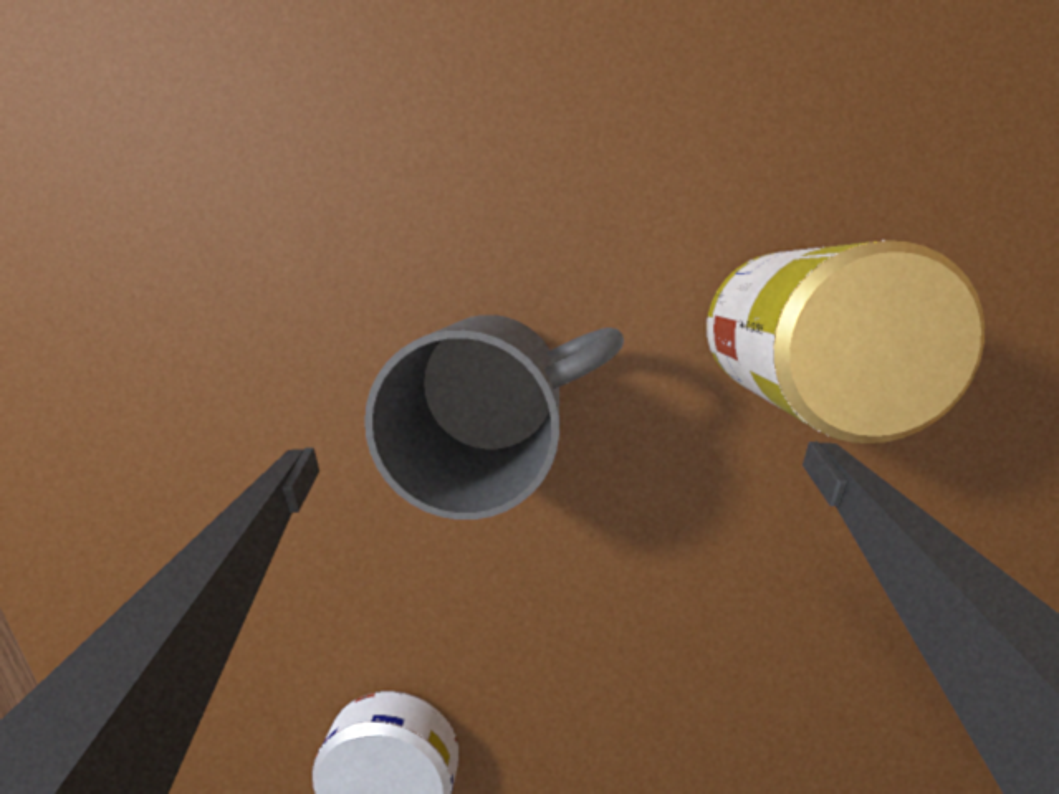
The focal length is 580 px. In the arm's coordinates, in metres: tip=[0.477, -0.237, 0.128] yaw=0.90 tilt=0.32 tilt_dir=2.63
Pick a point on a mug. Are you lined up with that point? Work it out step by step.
Mug: at (475, 412)
Going straight down, the gripper lands at: (561, 373)
Offset right in the image ≈ -0.048 m
Offset up in the image ≈ -0.036 m
Image right, in the arm's axes = (cos(yaw), sin(yaw)) = (cos(0.90), sin(0.90)) = (0.622, 0.783)
Image up, in the arm's axes = (-sin(yaw), cos(yaw)) = (-0.783, 0.622)
Move = offset right · image right + offset up · image up = -0.048 · (0.622, 0.783) + (-0.036) · (-0.783, 0.622) = (-0.002, -0.060) m
Goal = tip + move = (0.477, -0.237) + (-0.002, -0.060) = (0.475, -0.297) m
Distance to move = √((-0.002)² + (-0.060)²) = 0.060 m
Lined up (within 0.02 m)? 0.060 ≥ 0.02, so no
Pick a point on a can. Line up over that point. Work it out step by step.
Can: at (851, 336)
Going straight down, the gripper lands at: (561, 373)
Offset right in the image ≈ 0.104 m
Offset up in the image ≈ 0.017 m
Image right, in the arm's axes = (cos(yaw), sin(yaw)) = (cos(0.90), sin(0.90)) = (0.622, 0.783)
Image up, in the arm's axes = (-sin(yaw), cos(yaw)) = (-0.783, 0.622)
Move = offset right · image right + offset up · image up = 0.104 · (0.622, 0.783) + 0.017 · (-0.783, 0.622) = (0.051, 0.092) m
Goal = tip + move = (0.477, -0.237) + (0.051, 0.092) = (0.528, -0.145) m
Distance to move = √(0.051² + 0.092²) = 0.105 m
Lined up to begin with (within 0.02 m)? 0.105 ≥ 0.02, so no
